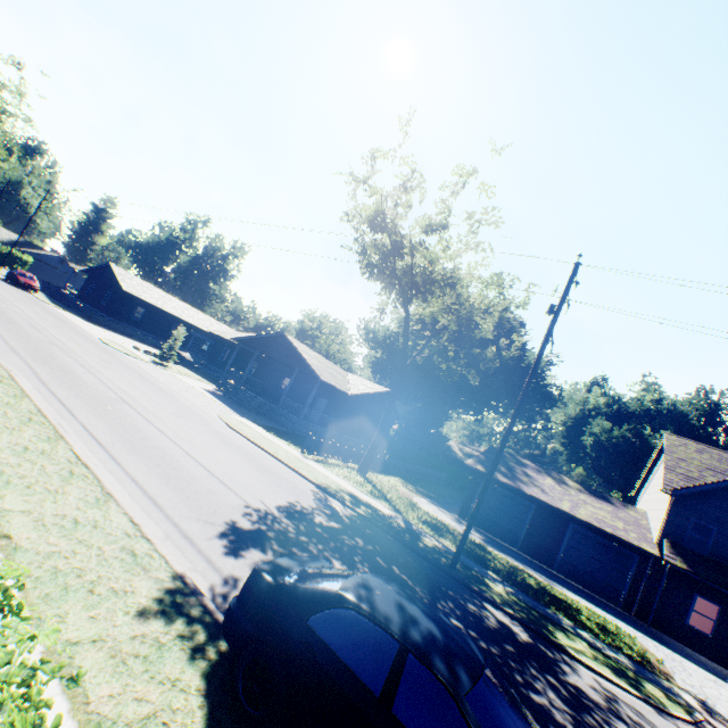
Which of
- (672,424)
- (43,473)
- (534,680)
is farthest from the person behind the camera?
(672,424)

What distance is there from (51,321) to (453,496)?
35987 mm

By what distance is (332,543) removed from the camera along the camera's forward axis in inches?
390

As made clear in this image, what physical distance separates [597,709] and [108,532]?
10.4 m

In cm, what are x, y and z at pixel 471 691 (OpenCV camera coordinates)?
(105, 320, 356)

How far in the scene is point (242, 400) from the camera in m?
28.6

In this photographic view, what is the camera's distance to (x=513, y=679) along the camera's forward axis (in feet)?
24.1

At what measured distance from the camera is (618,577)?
20.2 m

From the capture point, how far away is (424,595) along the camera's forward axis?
30.7 ft

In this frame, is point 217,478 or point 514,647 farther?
point 217,478

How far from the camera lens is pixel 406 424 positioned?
54156 millimetres

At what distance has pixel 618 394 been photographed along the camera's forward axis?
54.6 meters

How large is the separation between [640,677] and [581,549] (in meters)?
11.8

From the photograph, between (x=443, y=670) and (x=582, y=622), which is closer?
(x=443, y=670)

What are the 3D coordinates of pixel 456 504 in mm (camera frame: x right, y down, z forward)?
(7879, 11940, 30938)

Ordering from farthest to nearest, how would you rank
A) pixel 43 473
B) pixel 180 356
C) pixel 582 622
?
1. pixel 180 356
2. pixel 582 622
3. pixel 43 473

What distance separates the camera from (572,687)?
8219mm

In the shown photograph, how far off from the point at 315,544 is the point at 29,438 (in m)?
6.69

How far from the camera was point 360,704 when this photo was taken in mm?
3482

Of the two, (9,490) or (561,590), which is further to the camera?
(561,590)

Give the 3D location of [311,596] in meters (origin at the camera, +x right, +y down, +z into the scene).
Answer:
(-0.62, 2.71, 4.24)

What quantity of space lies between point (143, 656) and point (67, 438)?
6.36 metres

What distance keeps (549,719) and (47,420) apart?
12320mm
